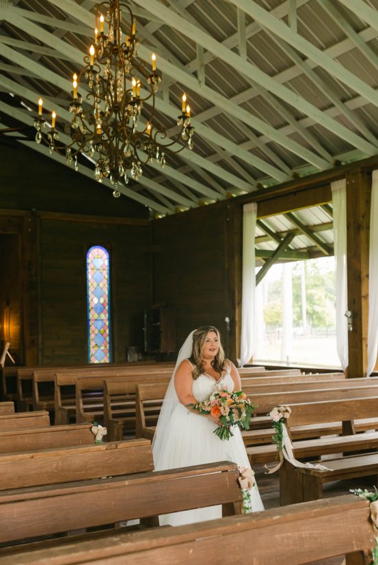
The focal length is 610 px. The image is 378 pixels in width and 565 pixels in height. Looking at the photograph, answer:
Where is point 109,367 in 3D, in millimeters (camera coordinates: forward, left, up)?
(9856, 1289, -1379)

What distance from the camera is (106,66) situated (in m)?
5.48

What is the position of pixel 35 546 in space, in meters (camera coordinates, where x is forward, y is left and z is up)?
(2.50, 0.64, -1.10)

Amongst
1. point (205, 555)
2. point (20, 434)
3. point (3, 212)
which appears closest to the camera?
point (205, 555)

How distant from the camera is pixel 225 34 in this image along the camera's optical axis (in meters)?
7.95

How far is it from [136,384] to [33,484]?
3199mm

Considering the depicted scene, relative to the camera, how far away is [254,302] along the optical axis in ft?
35.0

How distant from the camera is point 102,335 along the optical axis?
13.3 m

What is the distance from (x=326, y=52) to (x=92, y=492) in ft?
21.5

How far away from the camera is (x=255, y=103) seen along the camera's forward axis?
9.20 meters

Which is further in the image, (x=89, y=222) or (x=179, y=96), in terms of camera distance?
(x=89, y=222)

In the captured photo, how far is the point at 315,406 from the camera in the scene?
4602 millimetres

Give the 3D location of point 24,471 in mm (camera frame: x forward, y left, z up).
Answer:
(2767, 756, -869)

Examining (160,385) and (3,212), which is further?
(3,212)

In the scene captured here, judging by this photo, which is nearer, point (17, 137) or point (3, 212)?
point (17, 137)

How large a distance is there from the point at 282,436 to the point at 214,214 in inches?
307

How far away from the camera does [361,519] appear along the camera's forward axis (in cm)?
196

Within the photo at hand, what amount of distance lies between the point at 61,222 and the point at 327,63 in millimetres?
7508

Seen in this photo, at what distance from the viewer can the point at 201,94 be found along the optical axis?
28.5 feet

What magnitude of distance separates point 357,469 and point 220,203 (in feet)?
25.6

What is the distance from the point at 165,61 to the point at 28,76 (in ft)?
14.4

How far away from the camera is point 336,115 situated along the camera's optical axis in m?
8.47

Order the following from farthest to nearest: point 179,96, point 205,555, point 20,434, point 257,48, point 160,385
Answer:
point 179,96
point 257,48
point 160,385
point 20,434
point 205,555
